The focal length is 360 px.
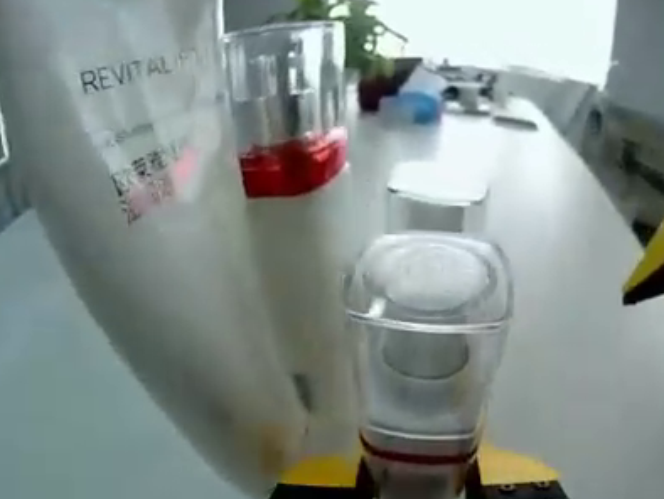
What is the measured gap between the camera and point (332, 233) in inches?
4.38

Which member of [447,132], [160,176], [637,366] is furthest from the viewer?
[447,132]

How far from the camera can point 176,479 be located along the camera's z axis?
0.14m

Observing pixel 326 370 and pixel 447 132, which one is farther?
pixel 447 132

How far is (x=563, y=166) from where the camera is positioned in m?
0.50

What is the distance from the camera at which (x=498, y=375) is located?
173 millimetres

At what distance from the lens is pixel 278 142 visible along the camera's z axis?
0.321 feet

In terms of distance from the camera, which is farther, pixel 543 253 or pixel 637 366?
pixel 543 253

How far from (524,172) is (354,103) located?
0.61m

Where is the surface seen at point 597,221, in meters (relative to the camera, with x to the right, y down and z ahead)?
(0.294, -0.042, 0.322)

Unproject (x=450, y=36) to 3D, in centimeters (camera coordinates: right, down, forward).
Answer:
(62.0, -129.5, 177.2)

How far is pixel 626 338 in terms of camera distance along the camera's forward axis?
0.583ft

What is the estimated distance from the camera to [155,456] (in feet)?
0.49

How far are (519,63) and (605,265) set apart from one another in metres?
2.01

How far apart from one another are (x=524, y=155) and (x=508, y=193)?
0.676 ft

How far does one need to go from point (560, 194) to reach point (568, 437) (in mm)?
353

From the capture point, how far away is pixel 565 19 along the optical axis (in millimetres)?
1433

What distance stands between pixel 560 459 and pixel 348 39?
875 millimetres

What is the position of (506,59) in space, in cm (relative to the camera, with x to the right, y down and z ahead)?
(94.6, -116.6, 172.0)

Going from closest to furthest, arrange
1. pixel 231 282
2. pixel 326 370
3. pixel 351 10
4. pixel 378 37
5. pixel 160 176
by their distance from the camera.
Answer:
1. pixel 160 176
2. pixel 231 282
3. pixel 326 370
4. pixel 351 10
5. pixel 378 37

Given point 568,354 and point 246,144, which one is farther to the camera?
point 568,354

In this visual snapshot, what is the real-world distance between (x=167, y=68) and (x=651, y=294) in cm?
16.9

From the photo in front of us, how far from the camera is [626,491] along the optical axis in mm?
95
